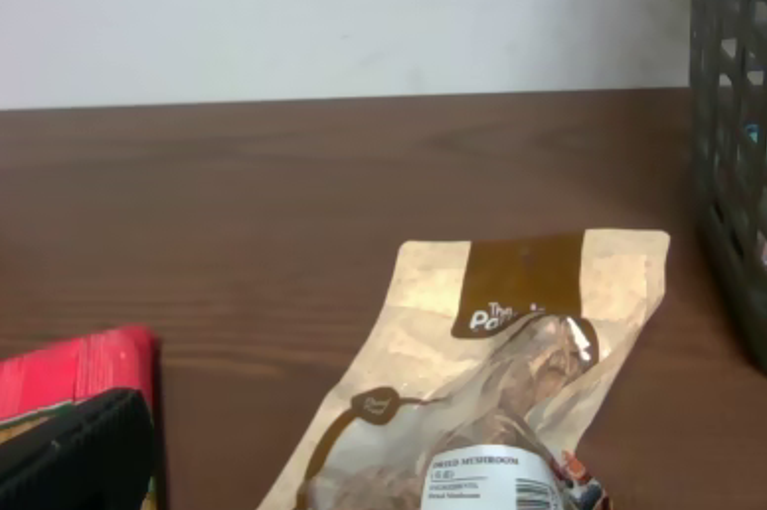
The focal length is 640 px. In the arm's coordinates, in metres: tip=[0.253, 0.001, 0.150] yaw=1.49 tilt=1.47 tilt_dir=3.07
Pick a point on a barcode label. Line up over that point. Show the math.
Barcode label: pixel (536, 505)
Spot straight below the gripper: below the image
Error right in the image ≈ 0.022 m
Error up in the image ≈ 0.061 m
Image right, in the arm's axes = (cos(yaw), sin(yaw)) = (cos(1.49), sin(1.49)) = (0.081, 0.997)
Image up, in the arm's axes = (-sin(yaw), cos(yaw)) = (-0.997, 0.081)
Move = error right × image right + error up × image up = 0.022 × (0.081, 0.997) + 0.061 × (-0.997, 0.081) = (-0.059, 0.027) m
New position = tip + move = (0.253, 0.001) + (-0.059, 0.027) = (0.194, 0.028) m
Distance to move = √((-0.059)² + 0.027²) = 0.065 m
Lined up before moving (within 0.02 m)? 0.065 ≥ 0.02, so no
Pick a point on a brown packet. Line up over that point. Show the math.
Brown packet: pixel (435, 469)
Spot straight below the gripper: below the image
Error right in the image ≈ -0.011 m
Error up in the image ≈ 0.077 m
Image right, in the arm's axes = (cos(yaw), sin(yaw)) = (cos(1.49), sin(1.49)) = (0.081, 0.997)
Image up, in the arm's axes = (-sin(yaw), cos(yaw)) = (-0.997, 0.081)
Move = error right × image right + error up × image up = -0.011 × (0.081, 0.997) + 0.077 × (-0.997, 0.081) = (-0.078, -0.005) m
New position = tip + move = (0.253, 0.001) + (-0.078, -0.005) = (0.175, -0.004) m
Distance to move = √((-0.078)² + (-0.005)²) = 0.078 m
Lined up before moving (within 0.02 m)? 0.078 ≥ 0.02, so no
